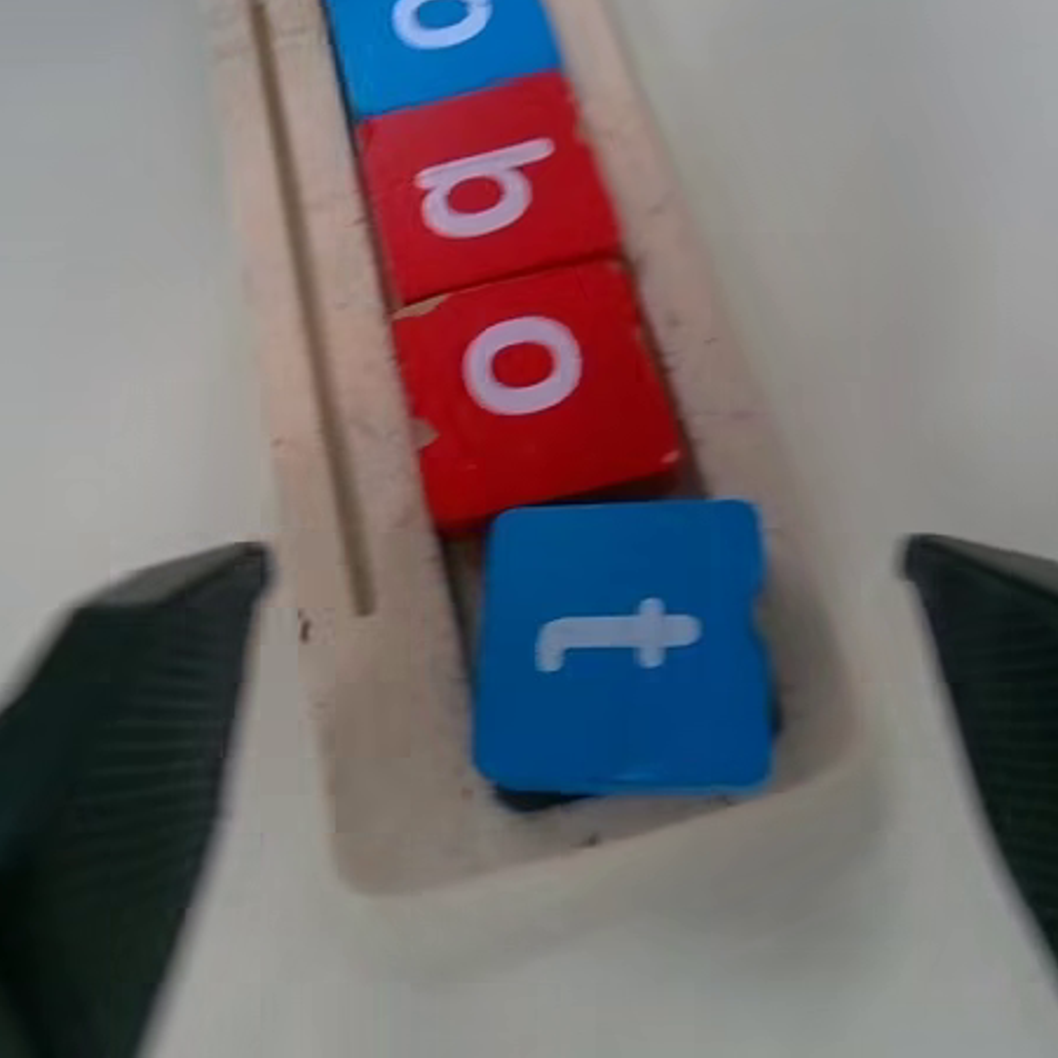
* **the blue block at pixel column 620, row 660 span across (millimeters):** 30
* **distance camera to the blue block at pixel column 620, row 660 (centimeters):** 9.8
